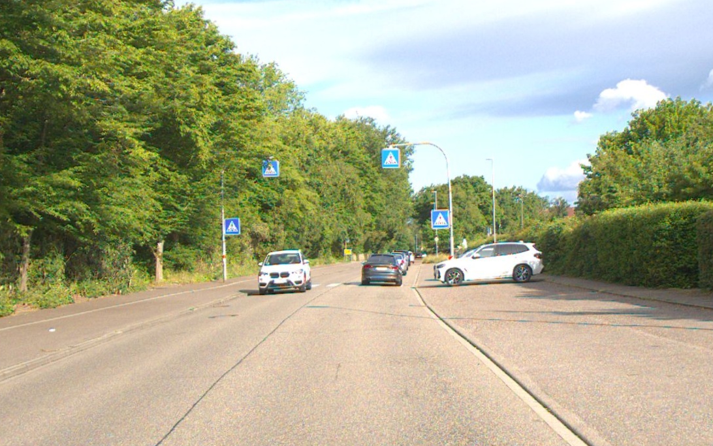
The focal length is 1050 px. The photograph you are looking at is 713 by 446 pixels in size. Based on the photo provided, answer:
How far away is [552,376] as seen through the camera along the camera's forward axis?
1178cm

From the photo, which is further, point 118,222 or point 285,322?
point 118,222

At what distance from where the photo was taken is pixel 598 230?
38628 mm

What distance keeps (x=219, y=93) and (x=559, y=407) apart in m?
40.0

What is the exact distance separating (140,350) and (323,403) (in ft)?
25.0

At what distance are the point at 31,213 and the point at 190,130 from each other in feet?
42.5

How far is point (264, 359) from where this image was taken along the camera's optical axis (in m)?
14.5

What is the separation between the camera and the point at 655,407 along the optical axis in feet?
30.8

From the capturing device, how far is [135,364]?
14.7m

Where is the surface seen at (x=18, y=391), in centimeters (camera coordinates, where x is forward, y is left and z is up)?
(1243, 399, -189)

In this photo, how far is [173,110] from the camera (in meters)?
44.6

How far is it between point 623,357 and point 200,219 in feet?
146

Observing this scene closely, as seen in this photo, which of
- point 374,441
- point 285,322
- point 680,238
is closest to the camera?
point 374,441

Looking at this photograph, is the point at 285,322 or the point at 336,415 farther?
the point at 285,322

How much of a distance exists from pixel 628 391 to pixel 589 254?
32231 mm

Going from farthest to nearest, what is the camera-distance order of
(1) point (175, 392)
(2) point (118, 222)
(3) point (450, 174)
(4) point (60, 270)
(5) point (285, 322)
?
1. (3) point (450, 174)
2. (2) point (118, 222)
3. (4) point (60, 270)
4. (5) point (285, 322)
5. (1) point (175, 392)

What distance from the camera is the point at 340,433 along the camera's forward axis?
843 cm

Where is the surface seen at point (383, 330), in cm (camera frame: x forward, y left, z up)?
(1922, -50, -187)

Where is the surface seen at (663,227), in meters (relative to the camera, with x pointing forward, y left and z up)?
(30.43, -8.86, -0.13)

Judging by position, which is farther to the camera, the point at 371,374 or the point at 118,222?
the point at 118,222

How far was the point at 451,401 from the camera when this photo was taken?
10.1 meters

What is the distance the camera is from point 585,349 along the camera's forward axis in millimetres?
14439

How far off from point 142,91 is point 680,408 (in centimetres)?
3266
